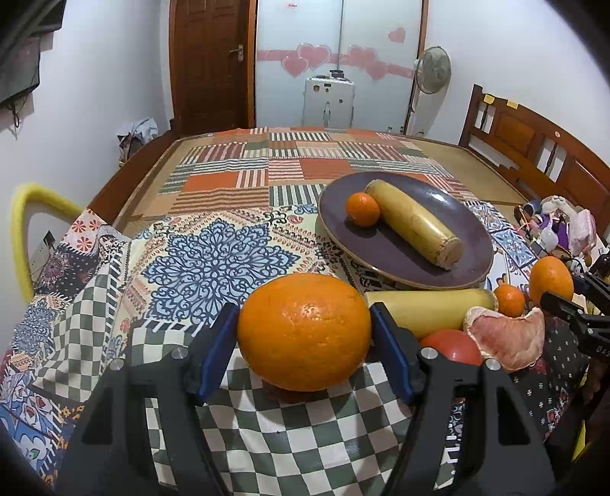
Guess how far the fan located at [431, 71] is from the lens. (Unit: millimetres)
1168 millimetres
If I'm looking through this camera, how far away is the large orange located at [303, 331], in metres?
0.086 metres
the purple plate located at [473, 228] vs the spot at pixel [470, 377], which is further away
the purple plate located at [473, 228]
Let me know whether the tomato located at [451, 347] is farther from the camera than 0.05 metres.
yes
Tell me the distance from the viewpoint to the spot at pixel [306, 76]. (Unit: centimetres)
159.5 centimetres
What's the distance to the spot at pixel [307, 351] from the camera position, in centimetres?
8.4 centimetres
